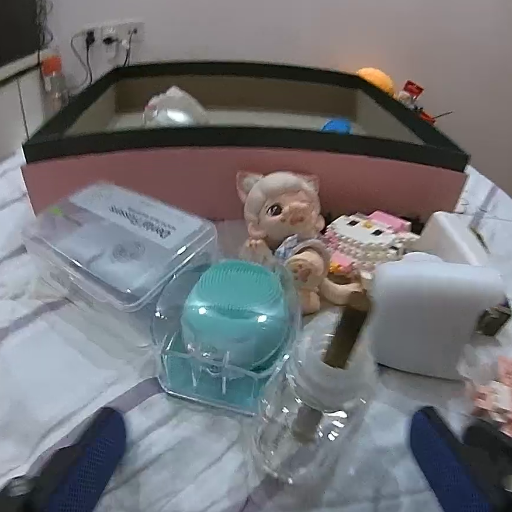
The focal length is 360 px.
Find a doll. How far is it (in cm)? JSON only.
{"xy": [281, 201], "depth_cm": 17.5}
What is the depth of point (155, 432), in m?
0.12
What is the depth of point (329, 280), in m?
0.17
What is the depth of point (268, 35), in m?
1.01
